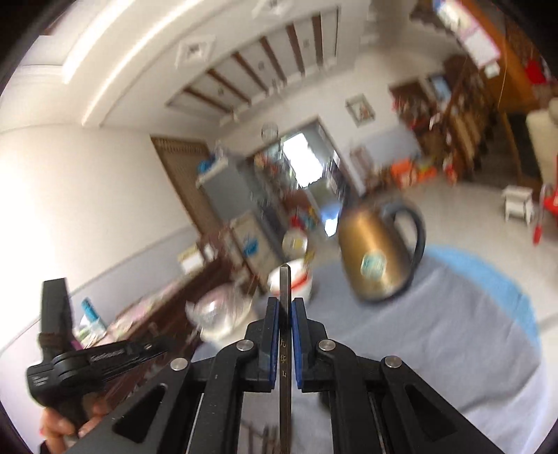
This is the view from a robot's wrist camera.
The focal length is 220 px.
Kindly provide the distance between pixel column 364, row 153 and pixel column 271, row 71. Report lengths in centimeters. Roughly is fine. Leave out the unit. 251
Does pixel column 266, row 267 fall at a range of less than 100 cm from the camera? No.
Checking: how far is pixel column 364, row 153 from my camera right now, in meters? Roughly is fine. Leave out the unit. 3.98
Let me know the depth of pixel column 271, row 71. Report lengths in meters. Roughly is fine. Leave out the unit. 2.60
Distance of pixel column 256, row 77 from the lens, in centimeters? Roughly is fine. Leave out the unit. 256
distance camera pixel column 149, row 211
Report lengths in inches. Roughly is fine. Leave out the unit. 76
